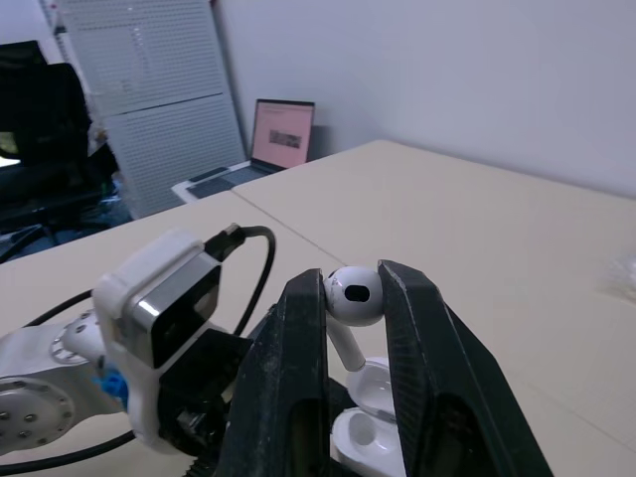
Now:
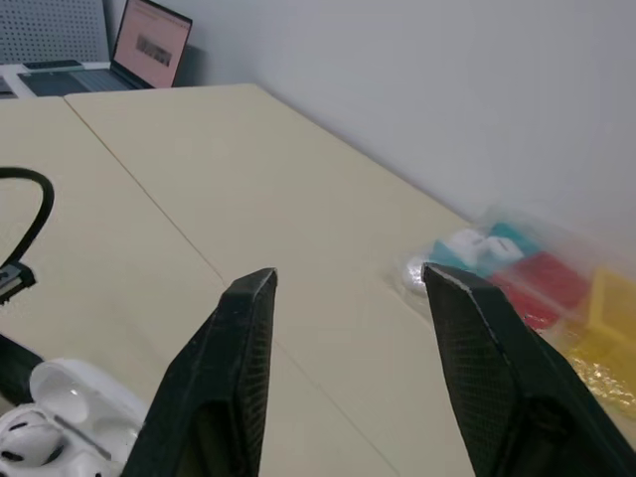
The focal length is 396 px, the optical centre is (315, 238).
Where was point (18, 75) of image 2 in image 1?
[186, 189]
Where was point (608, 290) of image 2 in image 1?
out of view
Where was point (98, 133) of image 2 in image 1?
[266, 209]
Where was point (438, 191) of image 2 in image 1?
[627, 188]
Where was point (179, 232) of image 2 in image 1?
hidden
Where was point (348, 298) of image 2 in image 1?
[569, 316]
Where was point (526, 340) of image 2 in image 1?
on the gripper
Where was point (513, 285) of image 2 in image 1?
out of view
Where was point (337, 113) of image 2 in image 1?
[476, 141]
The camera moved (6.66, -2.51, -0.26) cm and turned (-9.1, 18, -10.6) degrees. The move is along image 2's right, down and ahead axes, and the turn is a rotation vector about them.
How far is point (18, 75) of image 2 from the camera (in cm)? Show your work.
Match in image 1: (186, 189)
Lens distortion: small
Without the rotation = (186, 189) rotated by (9.1, -18, 10.6) degrees = (39, 67)
Parallax in x = 39 − 18 = 21 px
Pixels from centre = 39 − 315 = -276 px
Depth = (focal length × move right − pixels from centre × move ahead) ÷ parallax = (396 × 6.66 − (-276) × (-0.26)) ÷ 21 = (2637.36 − 71.76) ÷ 21 = 2565.6 ÷ 21 = 122.2 cm
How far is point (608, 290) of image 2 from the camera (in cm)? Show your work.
Match in image 1: out of view, so can't triangulate
Depth ≈ 45.0 cm
